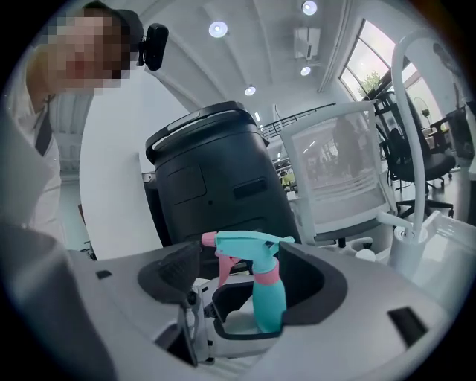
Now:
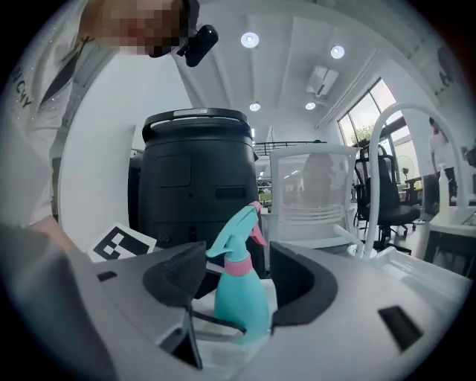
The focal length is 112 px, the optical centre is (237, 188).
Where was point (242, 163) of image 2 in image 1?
[252, 153]
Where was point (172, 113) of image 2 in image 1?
[167, 128]
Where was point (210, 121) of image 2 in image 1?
[207, 122]
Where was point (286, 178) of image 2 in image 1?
[306, 152]
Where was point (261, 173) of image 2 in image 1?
[278, 155]
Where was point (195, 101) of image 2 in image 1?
[190, 106]
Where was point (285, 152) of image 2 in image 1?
[295, 127]
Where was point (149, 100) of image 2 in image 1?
[146, 123]
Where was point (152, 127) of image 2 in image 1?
[154, 148]
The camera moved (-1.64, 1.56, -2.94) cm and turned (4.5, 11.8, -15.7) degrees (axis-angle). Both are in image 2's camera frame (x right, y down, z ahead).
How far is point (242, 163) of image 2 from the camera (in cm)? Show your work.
In image 1: (252, 153)
Lens distortion: small
Without the rotation = (252, 153) rotated by (-4.5, -11.8, 15.7) degrees = (236, 165)
Disparity in x = 236 - 242 = -6 px, too small to triangulate
Depth: about 43.4 cm
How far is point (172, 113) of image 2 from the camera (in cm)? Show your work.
In image 1: (167, 128)
Lens distortion: too large to triangulate
Depth: about 33.2 cm
